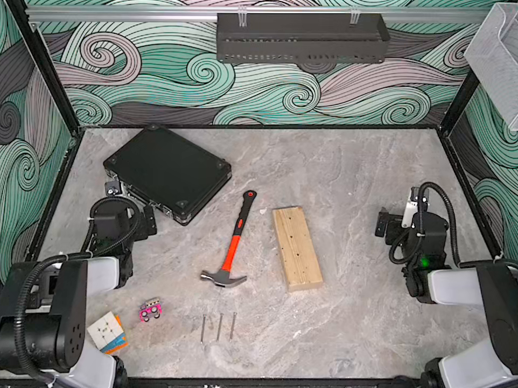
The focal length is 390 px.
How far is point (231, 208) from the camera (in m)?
1.04
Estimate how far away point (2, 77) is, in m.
0.92
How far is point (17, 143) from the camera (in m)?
0.98
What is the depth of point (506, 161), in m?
1.01
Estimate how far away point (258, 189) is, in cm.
107.9
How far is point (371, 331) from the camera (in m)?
0.84
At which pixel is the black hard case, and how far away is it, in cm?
(158, 164), 105.9 cm
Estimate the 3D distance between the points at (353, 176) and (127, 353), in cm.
72.7
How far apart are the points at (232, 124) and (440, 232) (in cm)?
72.4
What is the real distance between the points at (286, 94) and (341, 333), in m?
0.68
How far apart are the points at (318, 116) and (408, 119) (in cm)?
29.9
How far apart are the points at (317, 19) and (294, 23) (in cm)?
5.7
